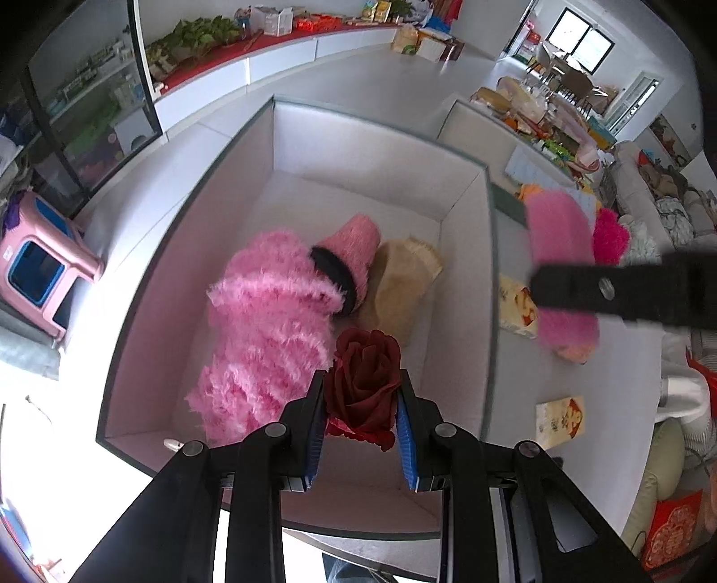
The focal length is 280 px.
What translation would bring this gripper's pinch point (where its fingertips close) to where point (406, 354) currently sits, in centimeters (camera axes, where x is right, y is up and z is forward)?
(3.8, -0.5, 9.4)

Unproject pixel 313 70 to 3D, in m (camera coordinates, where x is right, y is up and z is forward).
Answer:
(-0.304, 1.524, 1.286)

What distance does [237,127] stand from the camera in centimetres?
99.3

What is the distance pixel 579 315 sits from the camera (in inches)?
3.30

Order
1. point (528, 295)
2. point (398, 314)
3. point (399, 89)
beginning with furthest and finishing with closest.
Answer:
1. point (399, 89)
2. point (528, 295)
3. point (398, 314)

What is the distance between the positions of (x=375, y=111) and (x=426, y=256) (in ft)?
4.59

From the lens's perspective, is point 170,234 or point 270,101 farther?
point 270,101

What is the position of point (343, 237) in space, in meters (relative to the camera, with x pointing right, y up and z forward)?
(-0.012, 0.048, 0.185)

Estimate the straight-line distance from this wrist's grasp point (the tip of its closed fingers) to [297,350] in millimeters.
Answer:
35

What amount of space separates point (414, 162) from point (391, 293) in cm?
12.4

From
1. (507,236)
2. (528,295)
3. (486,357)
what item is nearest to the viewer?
(486,357)

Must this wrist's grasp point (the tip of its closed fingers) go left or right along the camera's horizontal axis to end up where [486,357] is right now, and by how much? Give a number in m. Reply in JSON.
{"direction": "right", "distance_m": 0.075}

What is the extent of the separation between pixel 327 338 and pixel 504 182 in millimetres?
363

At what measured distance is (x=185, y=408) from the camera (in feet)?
0.55

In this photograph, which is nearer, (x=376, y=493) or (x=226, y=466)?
(x=226, y=466)

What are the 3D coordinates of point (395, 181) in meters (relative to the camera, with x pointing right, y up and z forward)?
(0.033, 0.119, 0.244)

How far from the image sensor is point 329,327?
16.2 cm

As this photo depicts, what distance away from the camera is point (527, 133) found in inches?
28.64

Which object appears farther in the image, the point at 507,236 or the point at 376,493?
the point at 507,236

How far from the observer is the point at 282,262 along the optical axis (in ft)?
0.53

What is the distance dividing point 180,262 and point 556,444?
36.2cm

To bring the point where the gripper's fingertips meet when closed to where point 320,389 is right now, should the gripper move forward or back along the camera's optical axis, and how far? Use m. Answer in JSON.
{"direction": "back", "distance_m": 0.045}

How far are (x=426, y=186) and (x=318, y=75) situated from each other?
171.4cm

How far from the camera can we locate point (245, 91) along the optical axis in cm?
107.3

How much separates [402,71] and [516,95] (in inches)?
51.15

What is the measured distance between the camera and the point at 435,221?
11.07 inches

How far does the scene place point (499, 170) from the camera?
352 millimetres
